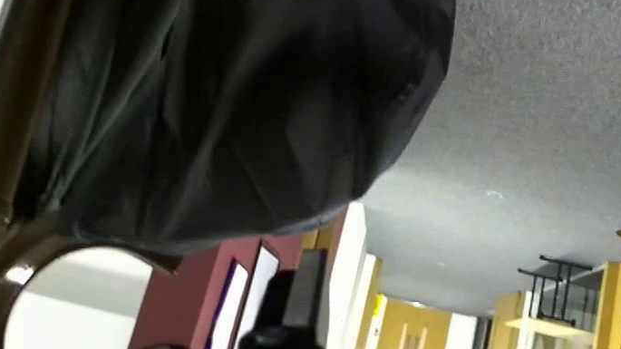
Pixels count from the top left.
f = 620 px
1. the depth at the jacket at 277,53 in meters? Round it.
0.3
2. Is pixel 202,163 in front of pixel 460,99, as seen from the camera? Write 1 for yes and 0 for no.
1
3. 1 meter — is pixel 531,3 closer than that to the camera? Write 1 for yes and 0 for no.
0
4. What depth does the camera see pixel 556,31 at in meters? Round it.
2.7
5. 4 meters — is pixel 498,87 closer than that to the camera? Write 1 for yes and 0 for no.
1
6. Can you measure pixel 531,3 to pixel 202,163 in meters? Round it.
2.5
